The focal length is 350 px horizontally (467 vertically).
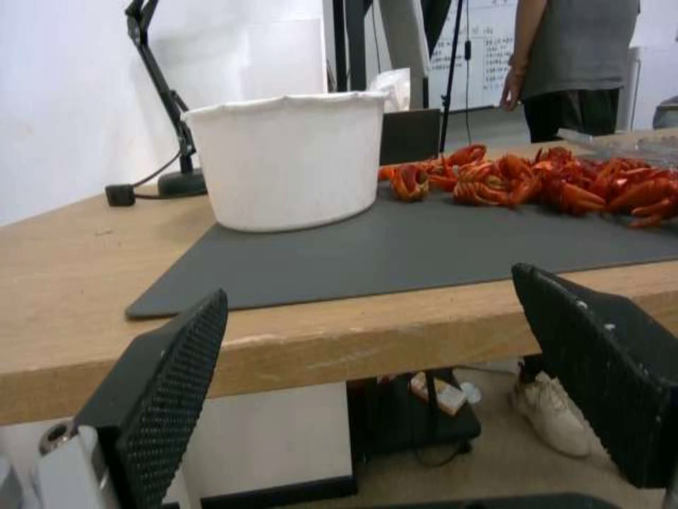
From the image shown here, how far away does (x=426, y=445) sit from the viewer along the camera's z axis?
44.69 inches

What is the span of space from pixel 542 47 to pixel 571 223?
1.10 meters

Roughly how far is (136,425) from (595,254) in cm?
29.7

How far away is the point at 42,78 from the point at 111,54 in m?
0.16

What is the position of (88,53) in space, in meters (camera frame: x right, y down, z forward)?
(-0.542, -0.332, 0.739)

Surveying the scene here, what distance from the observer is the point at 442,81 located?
248.1cm

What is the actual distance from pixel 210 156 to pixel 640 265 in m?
0.37

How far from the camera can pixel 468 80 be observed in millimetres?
2582

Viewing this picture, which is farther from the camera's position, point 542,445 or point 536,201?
point 542,445

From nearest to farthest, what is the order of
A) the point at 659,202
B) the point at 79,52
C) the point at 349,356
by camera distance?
the point at 349,356 → the point at 659,202 → the point at 79,52

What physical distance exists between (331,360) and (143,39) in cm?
71.0

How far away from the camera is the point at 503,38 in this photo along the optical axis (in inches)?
99.04

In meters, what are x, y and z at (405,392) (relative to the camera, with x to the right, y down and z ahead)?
(0.256, 0.387, 1.318)

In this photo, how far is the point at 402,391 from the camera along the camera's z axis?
1.33 metres

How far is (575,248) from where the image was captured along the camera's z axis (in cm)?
26.6

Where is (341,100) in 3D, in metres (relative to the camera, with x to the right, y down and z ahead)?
(0.003, -0.110, 0.322)

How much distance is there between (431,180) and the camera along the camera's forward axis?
0.44m

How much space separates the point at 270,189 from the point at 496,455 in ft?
3.71

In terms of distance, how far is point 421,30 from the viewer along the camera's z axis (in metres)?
1.25

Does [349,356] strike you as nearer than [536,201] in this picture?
Yes

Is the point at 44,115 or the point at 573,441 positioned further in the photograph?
the point at 573,441

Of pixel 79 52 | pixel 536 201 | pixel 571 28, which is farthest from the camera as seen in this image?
pixel 571 28

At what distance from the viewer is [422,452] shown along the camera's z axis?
45.38 inches
